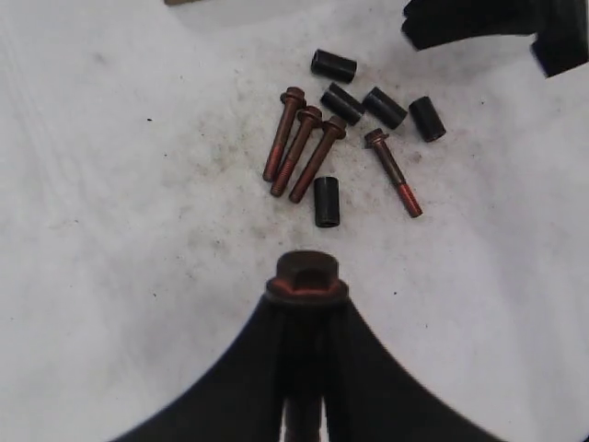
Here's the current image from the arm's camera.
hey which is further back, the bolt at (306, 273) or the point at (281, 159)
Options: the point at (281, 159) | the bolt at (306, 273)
the point at (281, 159)
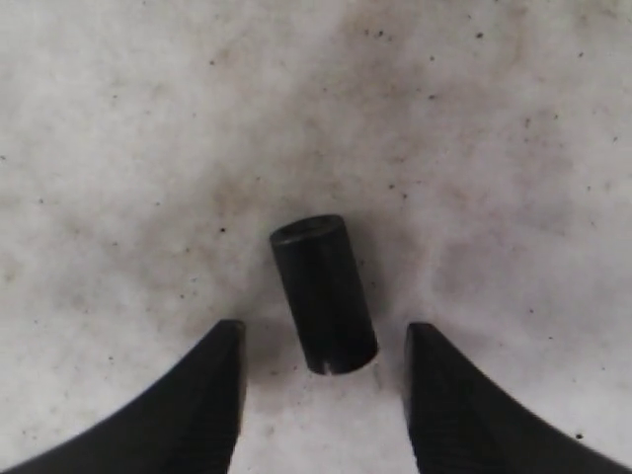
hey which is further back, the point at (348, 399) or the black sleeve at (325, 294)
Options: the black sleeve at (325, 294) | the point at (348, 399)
the point at (348, 399)
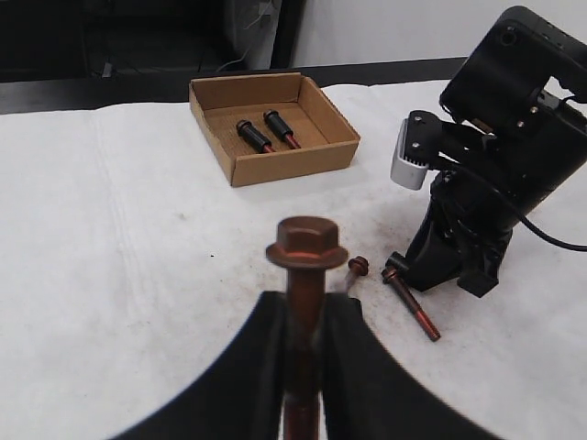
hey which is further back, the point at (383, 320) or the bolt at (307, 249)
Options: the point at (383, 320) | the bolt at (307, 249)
the point at (383, 320)
